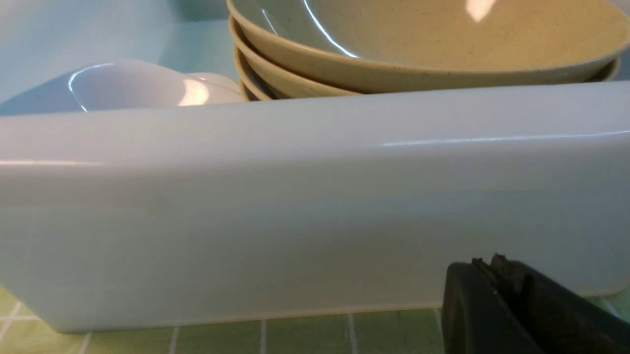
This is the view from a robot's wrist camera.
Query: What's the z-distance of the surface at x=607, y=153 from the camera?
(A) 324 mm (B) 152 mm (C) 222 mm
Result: B
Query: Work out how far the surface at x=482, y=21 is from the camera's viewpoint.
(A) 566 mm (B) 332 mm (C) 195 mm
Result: B
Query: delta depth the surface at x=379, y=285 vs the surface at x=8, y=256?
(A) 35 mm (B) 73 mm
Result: A
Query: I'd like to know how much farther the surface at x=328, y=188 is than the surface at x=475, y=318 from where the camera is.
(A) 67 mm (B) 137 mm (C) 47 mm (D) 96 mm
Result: A
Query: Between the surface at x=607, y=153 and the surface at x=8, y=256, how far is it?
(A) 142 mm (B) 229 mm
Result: B
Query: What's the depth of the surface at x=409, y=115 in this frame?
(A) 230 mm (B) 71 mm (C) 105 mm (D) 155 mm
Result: D
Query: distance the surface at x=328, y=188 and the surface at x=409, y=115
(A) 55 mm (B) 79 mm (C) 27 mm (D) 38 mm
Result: D
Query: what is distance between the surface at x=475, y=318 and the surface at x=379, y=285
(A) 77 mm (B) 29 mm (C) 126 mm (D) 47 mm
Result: C
